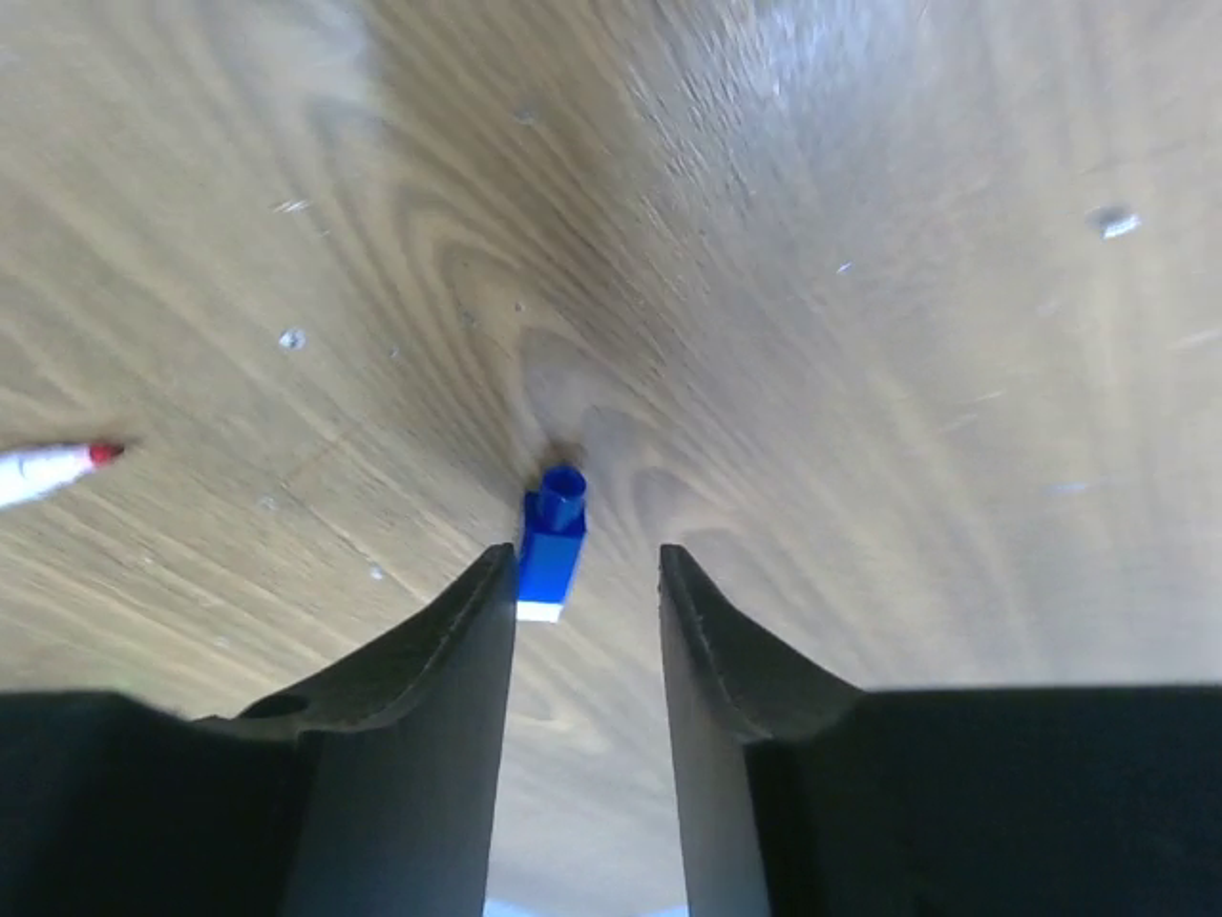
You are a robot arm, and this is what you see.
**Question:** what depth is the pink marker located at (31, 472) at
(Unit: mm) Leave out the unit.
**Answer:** 135

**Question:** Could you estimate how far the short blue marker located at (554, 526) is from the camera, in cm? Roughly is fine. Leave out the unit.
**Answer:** 15

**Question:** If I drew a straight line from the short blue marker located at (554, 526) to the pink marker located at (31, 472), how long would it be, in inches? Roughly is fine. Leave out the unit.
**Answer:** 4

